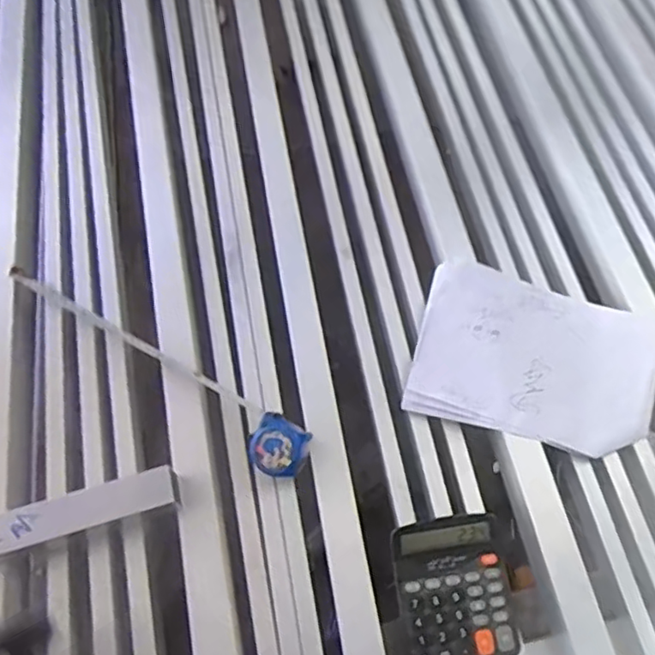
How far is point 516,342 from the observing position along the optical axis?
742 mm

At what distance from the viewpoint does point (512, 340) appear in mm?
743

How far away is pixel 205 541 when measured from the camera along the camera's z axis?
70.1 cm

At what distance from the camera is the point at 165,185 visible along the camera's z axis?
1.006 m

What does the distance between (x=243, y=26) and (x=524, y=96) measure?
0.501 m

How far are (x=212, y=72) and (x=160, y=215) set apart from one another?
0.263 meters

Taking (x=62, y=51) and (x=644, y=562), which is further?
(x=62, y=51)

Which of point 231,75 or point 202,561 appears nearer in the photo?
point 202,561

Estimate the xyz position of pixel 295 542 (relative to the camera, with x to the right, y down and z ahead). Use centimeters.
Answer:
(-3.4, 24.2, 68.6)

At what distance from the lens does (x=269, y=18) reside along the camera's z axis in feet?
3.438

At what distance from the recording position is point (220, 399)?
0.719 m

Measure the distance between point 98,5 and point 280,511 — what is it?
0.986 meters

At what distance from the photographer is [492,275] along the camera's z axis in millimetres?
792

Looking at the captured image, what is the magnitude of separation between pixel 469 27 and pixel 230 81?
0.452 m

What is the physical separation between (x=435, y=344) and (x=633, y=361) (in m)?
0.252

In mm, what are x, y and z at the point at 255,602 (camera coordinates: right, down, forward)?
(-76, 302, 674)

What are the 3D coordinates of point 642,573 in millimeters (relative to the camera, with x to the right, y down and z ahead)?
(365, 286, 664)

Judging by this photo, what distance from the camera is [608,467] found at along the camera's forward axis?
2.270ft

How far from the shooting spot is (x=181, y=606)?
684 millimetres

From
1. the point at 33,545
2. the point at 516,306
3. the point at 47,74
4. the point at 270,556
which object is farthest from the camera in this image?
the point at 47,74

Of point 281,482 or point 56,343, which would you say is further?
point 56,343

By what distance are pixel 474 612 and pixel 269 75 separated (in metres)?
0.854

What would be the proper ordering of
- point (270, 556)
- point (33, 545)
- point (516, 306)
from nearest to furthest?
point (33, 545), point (270, 556), point (516, 306)
